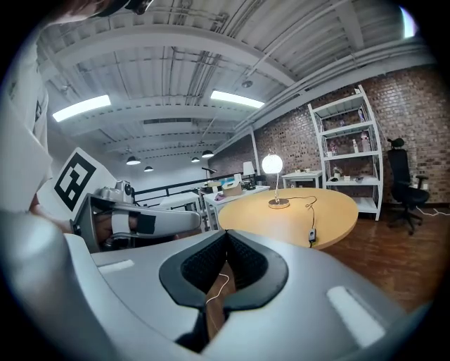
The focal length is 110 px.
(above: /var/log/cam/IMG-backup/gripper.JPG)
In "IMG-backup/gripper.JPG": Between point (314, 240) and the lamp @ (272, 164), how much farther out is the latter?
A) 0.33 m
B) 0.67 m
A)
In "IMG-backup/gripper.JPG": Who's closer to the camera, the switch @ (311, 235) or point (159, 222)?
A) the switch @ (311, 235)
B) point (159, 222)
B)
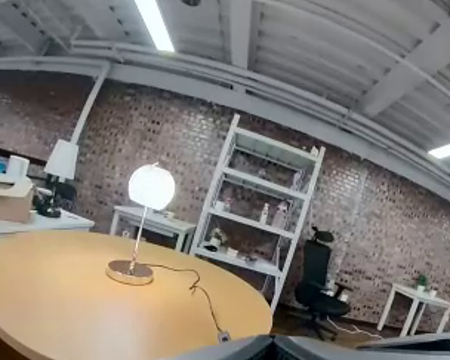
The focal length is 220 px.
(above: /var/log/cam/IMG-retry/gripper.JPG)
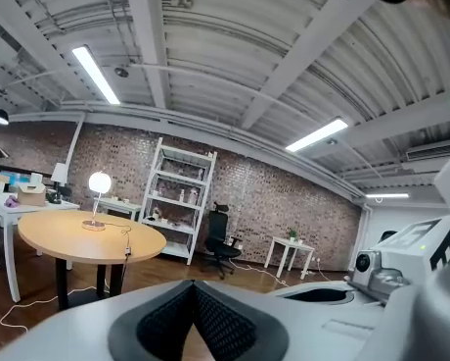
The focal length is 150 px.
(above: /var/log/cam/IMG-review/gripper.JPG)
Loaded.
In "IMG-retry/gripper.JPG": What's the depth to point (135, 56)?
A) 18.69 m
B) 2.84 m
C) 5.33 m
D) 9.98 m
B)
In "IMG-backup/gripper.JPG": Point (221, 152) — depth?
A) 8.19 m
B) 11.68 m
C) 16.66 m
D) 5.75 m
D)
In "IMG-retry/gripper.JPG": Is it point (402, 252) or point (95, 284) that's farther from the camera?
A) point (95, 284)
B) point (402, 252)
B)
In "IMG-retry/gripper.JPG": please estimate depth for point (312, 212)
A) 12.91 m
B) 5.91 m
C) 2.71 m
C)
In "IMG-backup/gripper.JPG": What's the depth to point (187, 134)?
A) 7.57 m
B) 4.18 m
B)
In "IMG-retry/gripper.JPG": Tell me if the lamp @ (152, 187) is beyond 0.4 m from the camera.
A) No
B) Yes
B)
